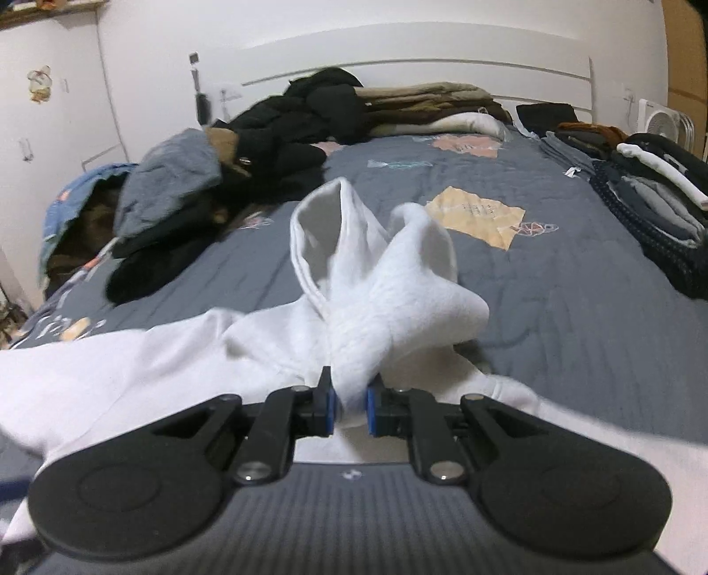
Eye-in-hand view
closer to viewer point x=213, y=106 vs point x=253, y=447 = point x=253, y=447
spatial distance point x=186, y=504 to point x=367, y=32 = 64.3 in
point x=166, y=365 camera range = 13.1 in
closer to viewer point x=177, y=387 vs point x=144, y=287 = point x=177, y=387
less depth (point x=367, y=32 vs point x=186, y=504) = point x=186, y=504
